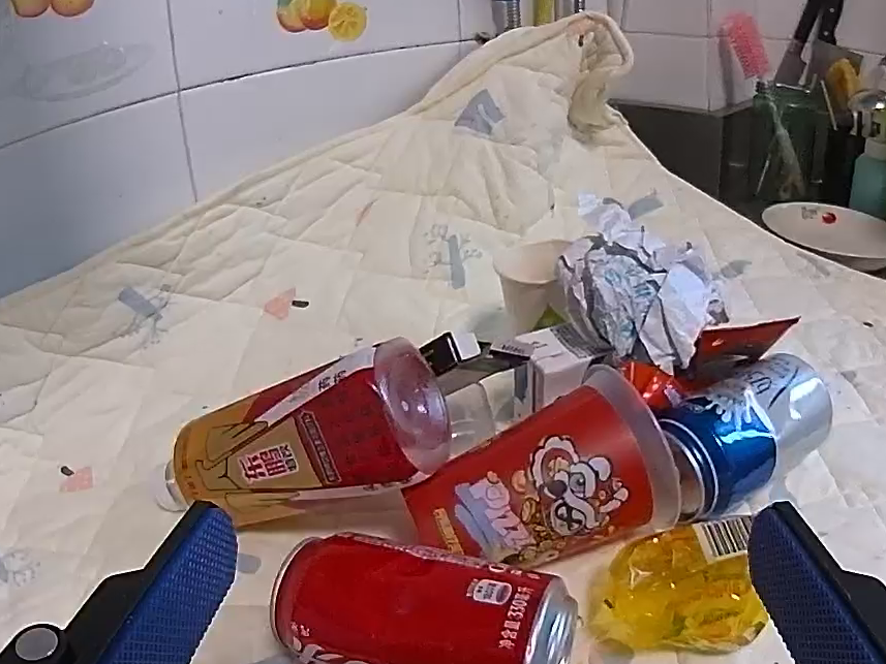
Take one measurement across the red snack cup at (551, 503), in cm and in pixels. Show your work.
Physical span: about 6.8 cm
Edges: (503, 430), (582, 551)
Span in pixels = sqrt((582 - 503)^2 + (551 - 430)^2) = 145 px
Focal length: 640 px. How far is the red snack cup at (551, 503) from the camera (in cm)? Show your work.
Depth = focal length * physical span / span in pixels = 640 * 6.8 / 145 = 30.0 cm
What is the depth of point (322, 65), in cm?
52.2
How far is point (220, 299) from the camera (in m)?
0.460
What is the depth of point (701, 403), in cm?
31.7
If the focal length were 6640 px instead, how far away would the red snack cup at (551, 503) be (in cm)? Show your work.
Depth = focal length * physical span / span in pixels = 6640 * 6.8 / 145 = 311.4 cm
